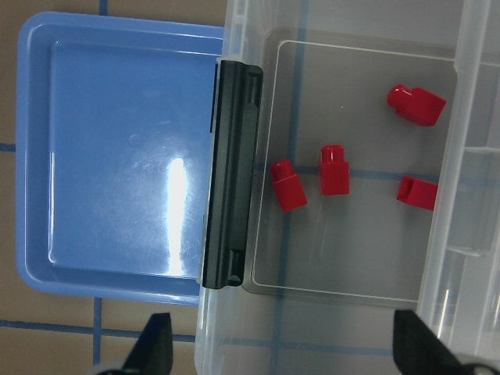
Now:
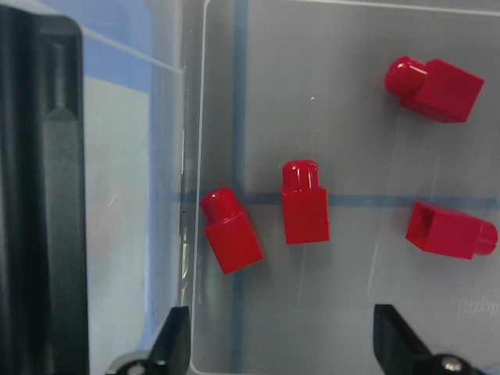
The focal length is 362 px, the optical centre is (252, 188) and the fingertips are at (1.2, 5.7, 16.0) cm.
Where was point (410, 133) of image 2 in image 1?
[401, 131]
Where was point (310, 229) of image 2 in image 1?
[338, 186]
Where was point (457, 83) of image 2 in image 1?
[429, 102]
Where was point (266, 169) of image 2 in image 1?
[308, 151]
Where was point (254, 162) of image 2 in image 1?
[302, 146]
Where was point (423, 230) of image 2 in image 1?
[406, 193]
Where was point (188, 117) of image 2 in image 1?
[263, 116]
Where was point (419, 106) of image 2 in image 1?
[407, 115]
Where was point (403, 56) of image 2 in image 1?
[398, 84]
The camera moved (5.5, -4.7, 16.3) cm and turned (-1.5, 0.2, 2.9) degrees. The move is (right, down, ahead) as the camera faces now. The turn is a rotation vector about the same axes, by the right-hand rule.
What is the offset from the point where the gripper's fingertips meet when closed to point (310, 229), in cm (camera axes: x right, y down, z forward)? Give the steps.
Match in image 1: (338, 186)
Lens distortion: small
Without the rotation = (338, 186) rotated by (1.5, -0.2, -2.9) degrees = (336, 172)
Shift in y = 172 - 229 = -57 px
Pixels from centre = 172 - 188 = -16 px
Depth = (focal length * move down - pixels from centre * move ahead) / shift = (362 * (-4.7) - (-16) * 16.3) / (-57) = (-1701.4 - (-260.8)) / (-57) = -1440.6 / (-57) = 25.3 cm
Right of the camera = (x - centre x) * depth / focal length = (310 - 252) * 25.3 / 362 = 4.1 cm
Down from the camera = (y - centre y) * depth / focal length = (229 - 188) * 25.3 / 362 = 2.9 cm
From the fingertips = (right, down, depth) - fingertips = (4.1, 2.9, 25.3) - (1.2, 5.7, 16.0) = (2.9, -2.8, 9.3) cm
Is that point where the fingertips would close? no
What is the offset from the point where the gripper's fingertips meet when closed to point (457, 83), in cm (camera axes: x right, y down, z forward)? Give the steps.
Match in image 1: (429, 102)
Lens distortion: small
Without the rotation = (429, 102) rotated by (1.5, -0.2, -2.9) degrees = (424, 83)
Shift in x = 424 - 457 = -33 px
Pixels from centre = 424 - 252 = 172 px
Depth = (focal length * move right - pixels from centre * move ahead) / shift = (362 * 5.5 - 172 * 16.3) / (-33) = (1991 - 2803.6) / (-33) = -812.6 / (-33) = 24.6 cm
Right of the camera = (x - centre x) * depth / focal length = (457 - 252) * 24.6 / 362 = 13.9 cm
Down from the camera = (y - centre y) * depth / focal length = (83 - 188) * 24.6 / 362 = -7.1 cm
From the fingertips = (right, down, depth) - fingertips = (13.9, -7.1, 24.6) - (1.2, 5.7, 16.0) = (12.7, -12.8, 8.6) cm
Is that point where the fingertips would close? no
